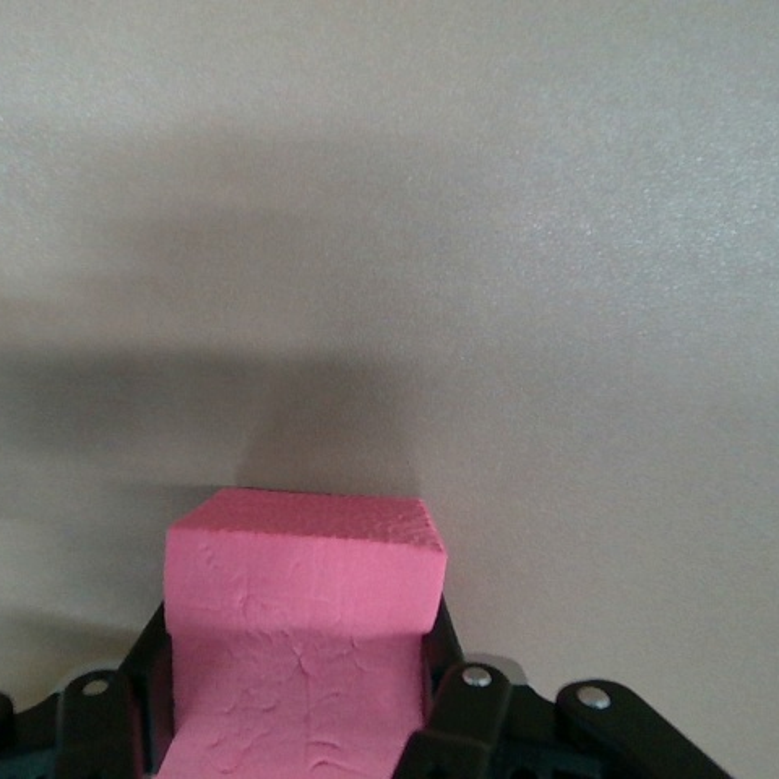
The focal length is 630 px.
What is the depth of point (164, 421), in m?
0.190
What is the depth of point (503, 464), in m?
0.180
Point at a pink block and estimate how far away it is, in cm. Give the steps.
Location: (302, 596)
Edge pixels: (170, 632), (418, 640)
Apparent size = sqrt((418 - 170)**2 + (640 - 632)**2) = 248 px
Actual size ~ 5.4 cm
Depth = focal length * actual size / apparent size = 630 * 5.4 / 248 = 13.7 cm
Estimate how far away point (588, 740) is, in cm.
9.8
